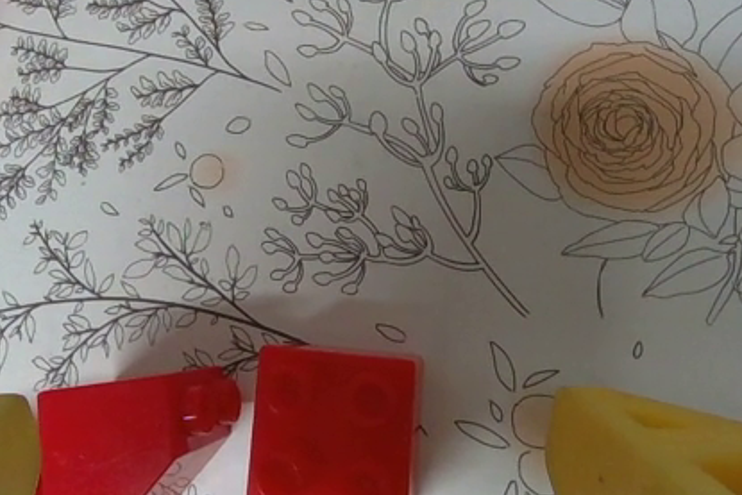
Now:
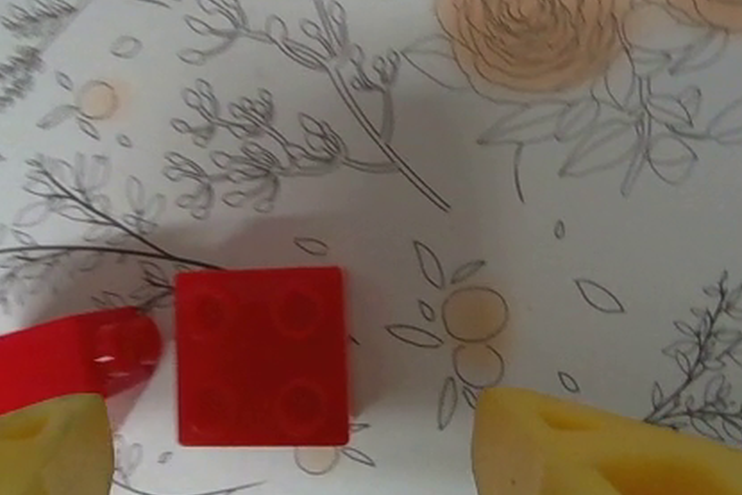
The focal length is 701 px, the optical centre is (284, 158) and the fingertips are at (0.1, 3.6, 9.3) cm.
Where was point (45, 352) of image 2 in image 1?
[137, 402]
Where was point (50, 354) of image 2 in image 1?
[142, 405]
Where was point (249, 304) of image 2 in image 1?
[325, 382]
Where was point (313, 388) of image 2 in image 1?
[378, 472]
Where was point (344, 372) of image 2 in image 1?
[409, 460]
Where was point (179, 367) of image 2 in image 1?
[254, 434]
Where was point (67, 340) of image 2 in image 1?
[157, 394]
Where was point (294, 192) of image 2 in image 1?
[379, 278]
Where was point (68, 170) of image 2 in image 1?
[175, 232]
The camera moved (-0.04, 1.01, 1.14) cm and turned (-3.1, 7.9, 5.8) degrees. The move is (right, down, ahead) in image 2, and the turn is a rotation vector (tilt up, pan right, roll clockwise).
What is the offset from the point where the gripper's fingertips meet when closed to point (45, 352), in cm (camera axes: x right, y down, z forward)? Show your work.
Match in image 1: (137, 402)
Lens distortion: small
Corrected for the turn = (137, 402) rotated by (3.1, -7.9, -5.8) degrees = (61, 387)
Parallax in y = 387 - 352 = 35 px
Pixels from centre = 387 - 158 = 229 px
Depth = (focal length · move down - pixels from centre · move ahead) / parallax = (701 · 1.01 - 229 · 1.14) / 35 = (708.01 - 261.06) / 35 = 446.95 / 35 = 12.8 cm
Right of the camera = (x - centre x) · depth / focal length = (45 - 284) · 12.8 / 701 = -4.4 cm
Down from the camera = (y - centre y) · depth / focal length = (352 - 158) · 12.8 / 701 = 3.5 cm
From the fingertips = (right, down, depth) - fingertips = (-4.4, 3.5, 12.8) - (0.1, 3.6, 9.3) = (-4.5, -0.1, 3.5) cm
Between the fingers? no
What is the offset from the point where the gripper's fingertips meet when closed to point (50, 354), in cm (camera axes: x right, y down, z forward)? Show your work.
Match in image 1: (142, 405)
Lens distortion: small
Corrected for the turn = (142, 405) rotated by (3.1, -7.9, -5.8) degrees = (66, 389)
Parallax in y = 389 - 354 = 35 px
Pixels from centre = 389 - 158 = 231 px
Depth = (focal length · move down - pixels from centre · move ahead) / parallax = (701 · 1.01 - 231 · 1.14) / 35 = (708.01 - 263.34) / 35 = 444.67 / 35 = 12.7 cm
Right of the camera = (x - centre x) · depth / focal length = (50 - 284) · 12.7 / 701 = -4.2 cm
Down from the camera = (y - centre y) · depth / focal length = (354 - 158) · 12.7 / 701 = 3.6 cm
From the fingertips = (right, down, depth) - fingertips = (-4.2, 3.6, 12.7) - (0.1, 3.6, 9.3) = (-4.3, 0.0, 3.4) cm
Between the fingers? no
